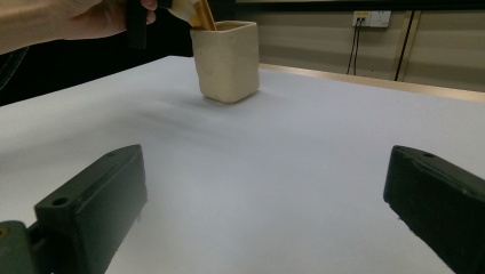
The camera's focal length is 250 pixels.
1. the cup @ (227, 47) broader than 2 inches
yes
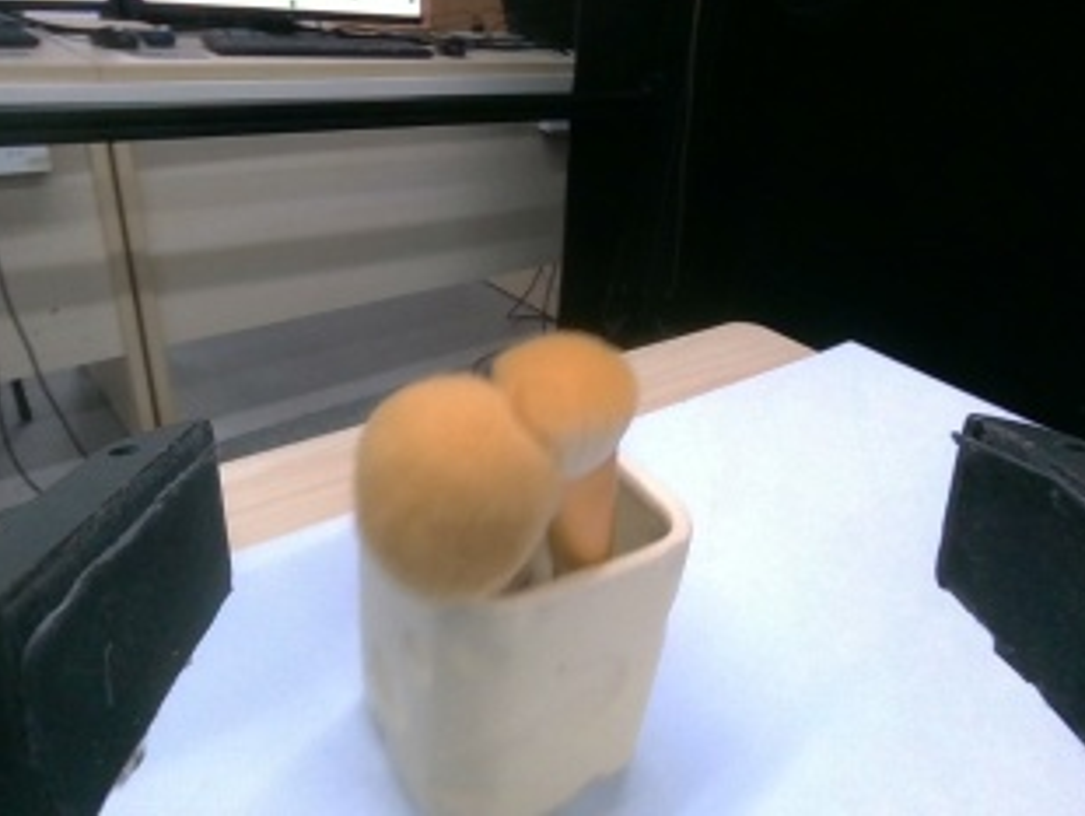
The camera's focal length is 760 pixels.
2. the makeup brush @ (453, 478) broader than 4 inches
no
